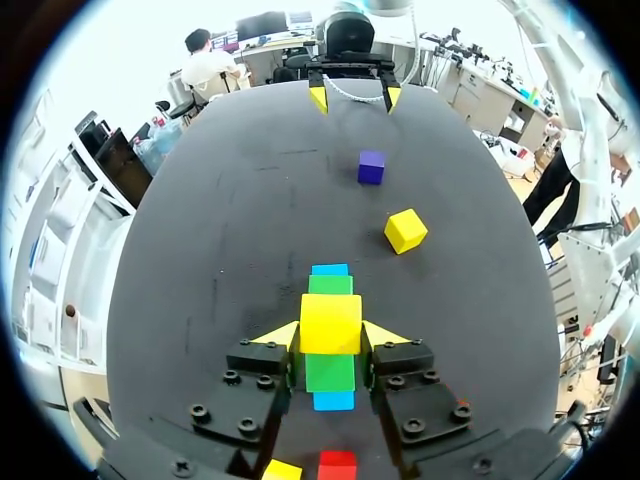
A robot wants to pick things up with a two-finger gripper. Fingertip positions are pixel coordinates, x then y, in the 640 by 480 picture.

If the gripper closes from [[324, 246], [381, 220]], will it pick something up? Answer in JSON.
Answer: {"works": false, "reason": "slips"}

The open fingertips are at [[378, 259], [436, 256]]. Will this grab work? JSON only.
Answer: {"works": false, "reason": "slips"}

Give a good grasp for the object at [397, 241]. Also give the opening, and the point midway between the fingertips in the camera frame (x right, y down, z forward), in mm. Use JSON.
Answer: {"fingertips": [[400, 209], [407, 267]], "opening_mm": 72, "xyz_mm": [80, -10, 217]}

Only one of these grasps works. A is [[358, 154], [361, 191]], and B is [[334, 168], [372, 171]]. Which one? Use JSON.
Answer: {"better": "A", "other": "finger_hits_object"}

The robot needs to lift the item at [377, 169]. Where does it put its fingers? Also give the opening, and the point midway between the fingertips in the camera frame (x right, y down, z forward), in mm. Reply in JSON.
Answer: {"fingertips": [[349, 169], [388, 174]], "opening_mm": 51, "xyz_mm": [52, -95, 261]}

